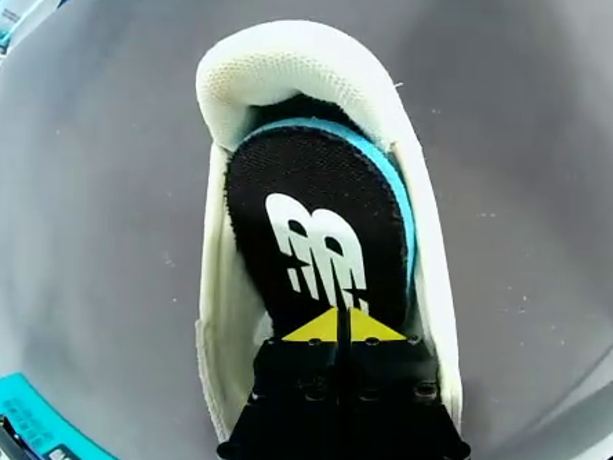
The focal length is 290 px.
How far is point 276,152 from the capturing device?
0.242 feet

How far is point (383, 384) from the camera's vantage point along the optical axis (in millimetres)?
69

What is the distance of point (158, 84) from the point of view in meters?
0.190

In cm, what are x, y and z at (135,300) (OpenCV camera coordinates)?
(-13.6, 5.8, 19.9)

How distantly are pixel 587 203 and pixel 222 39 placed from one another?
0.966 feet

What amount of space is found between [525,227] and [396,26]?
0.519 ft

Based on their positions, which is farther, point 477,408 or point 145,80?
point 145,80

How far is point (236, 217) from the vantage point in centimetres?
9.2

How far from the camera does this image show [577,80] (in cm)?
12.7

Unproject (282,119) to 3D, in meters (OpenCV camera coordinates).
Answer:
(-0.007, -0.028, 0.072)

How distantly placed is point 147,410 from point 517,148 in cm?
36.9

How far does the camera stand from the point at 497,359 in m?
0.150

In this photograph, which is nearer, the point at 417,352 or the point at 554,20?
the point at 417,352

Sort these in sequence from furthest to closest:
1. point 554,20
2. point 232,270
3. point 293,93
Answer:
point 554,20
point 232,270
point 293,93

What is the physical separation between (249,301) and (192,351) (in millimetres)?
118

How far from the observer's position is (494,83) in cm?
14.4

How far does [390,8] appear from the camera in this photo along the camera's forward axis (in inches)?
6.07

